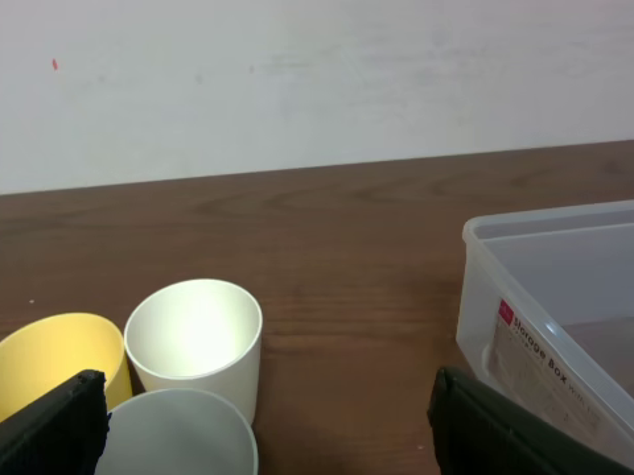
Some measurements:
If you faced the camera, which of your ears, left or right, would be nearer to the white cup @ (193,330)? Right.
Could the gripper sweep through the whole right half of the photo and hit the part of the container @ (565,259)? Yes.
